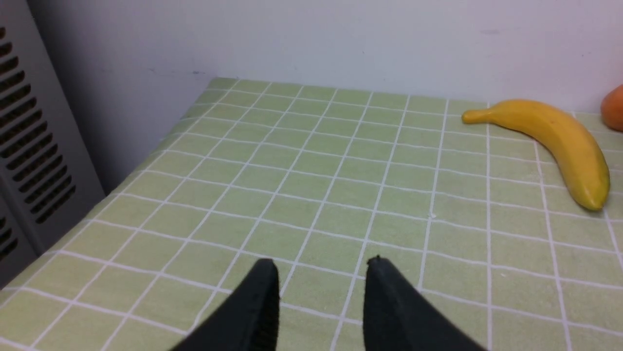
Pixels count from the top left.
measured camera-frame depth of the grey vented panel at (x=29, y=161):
52 centimetres
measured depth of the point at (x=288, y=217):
38 centimetres
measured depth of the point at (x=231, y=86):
61 centimetres
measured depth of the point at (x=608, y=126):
50 centimetres
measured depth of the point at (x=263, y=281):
10 centimetres
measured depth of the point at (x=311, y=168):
44 centimetres
